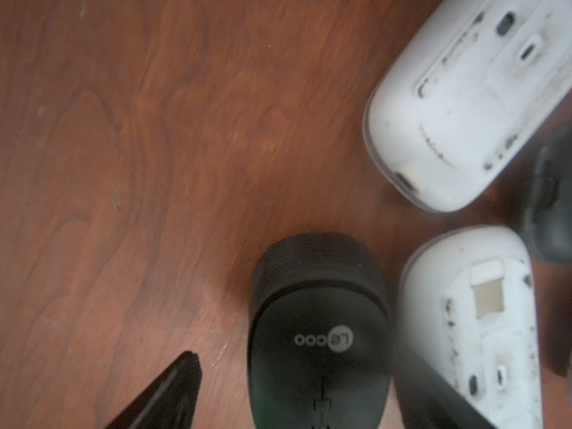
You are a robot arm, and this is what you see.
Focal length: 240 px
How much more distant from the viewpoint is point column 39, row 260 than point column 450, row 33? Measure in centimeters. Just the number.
4.2
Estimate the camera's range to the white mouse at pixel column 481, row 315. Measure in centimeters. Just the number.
8.7
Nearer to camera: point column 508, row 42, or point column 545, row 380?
point column 508, row 42
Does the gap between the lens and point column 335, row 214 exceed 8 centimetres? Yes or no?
yes
